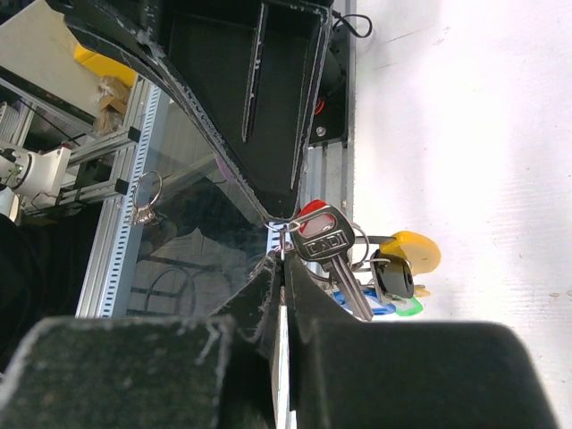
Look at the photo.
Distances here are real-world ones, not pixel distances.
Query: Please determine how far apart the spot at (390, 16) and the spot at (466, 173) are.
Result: Around 27.2 centimeters
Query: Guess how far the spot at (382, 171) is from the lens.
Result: Around 42.6 centimeters
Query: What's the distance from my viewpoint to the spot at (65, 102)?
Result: Around 238.3 centimeters
